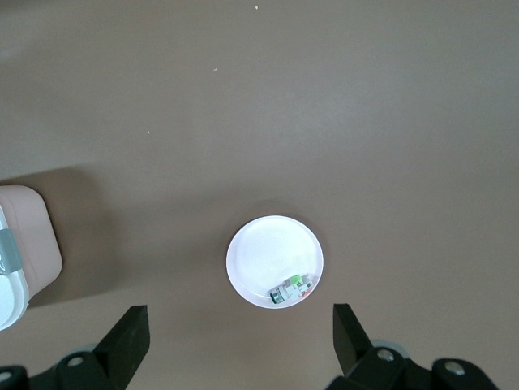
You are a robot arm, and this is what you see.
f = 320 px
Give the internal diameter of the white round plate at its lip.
About 17.1 centimeters.
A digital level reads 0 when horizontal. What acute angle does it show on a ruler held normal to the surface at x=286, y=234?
About 87°.
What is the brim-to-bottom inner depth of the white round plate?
About 1.2 centimeters.
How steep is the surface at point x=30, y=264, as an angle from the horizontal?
About 78°.
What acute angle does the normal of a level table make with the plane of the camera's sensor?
About 82°.
